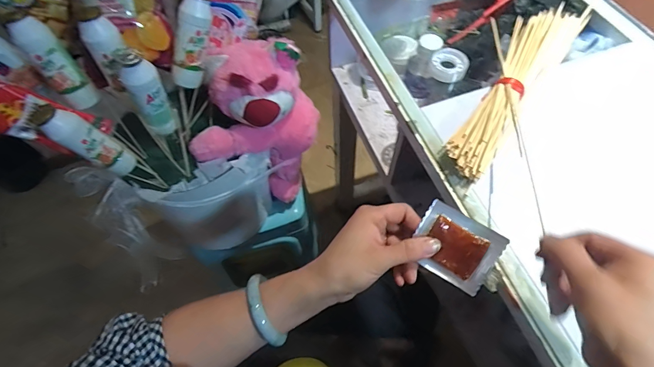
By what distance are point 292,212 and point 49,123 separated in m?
0.467

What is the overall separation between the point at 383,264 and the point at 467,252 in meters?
0.076

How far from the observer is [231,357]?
1.120 feet

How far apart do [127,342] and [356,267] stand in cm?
22.1

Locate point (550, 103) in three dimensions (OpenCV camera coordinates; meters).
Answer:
(0.325, -0.116, 0.503)

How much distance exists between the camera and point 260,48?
1.592ft

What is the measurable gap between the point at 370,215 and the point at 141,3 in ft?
1.282

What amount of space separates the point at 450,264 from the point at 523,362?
27.0 centimetres

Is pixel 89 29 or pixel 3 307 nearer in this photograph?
pixel 89 29

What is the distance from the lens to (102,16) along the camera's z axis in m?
0.381

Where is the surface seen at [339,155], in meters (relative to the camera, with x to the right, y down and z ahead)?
(0.033, -0.079, 0.955)

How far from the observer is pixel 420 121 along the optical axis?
0.444 metres

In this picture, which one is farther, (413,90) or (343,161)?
(343,161)

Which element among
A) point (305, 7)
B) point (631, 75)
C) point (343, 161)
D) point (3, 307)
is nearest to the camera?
point (631, 75)

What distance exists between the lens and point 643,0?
64.2 centimetres

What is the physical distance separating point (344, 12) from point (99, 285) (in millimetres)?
1355

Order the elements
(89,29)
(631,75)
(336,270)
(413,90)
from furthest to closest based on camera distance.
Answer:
1. (413,90)
2. (631,75)
3. (89,29)
4. (336,270)

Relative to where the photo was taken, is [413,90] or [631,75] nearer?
[631,75]

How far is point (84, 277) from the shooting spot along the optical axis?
1.285 m

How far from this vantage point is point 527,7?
1.831 feet

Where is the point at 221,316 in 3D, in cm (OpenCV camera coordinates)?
(-10.2, 12.8, 33.4)

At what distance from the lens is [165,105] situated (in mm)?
419

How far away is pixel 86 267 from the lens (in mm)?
1249
